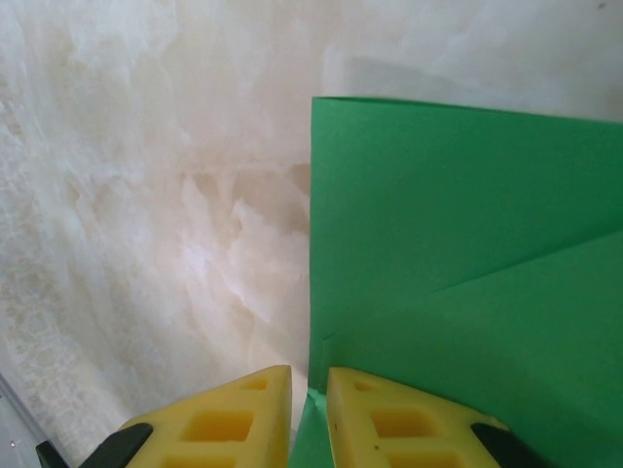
Query: Tell me how far into the scene point <350, 314> sits, measured from the camera. Round it. Tell me briefly.
Result: From the lens, point <350, 314> is about 3 in away.
Query: What's the distance to point <89, 290> from the camera position? Round it. Tell me briefly.
Result: Point <89, 290> lies at roughly 7 in from the camera.
Query: Determine whether point <108, 89> or point <405, 292> is closer to the camera. Tell me briefly.
Result: Of point <108, 89> and point <405, 292>, the lower depth value goes to point <405, 292>.
Query: Range to point <195, 79>? Round it. Tell me briefly.
Result: Point <195, 79> lies at roughly 4 in from the camera.
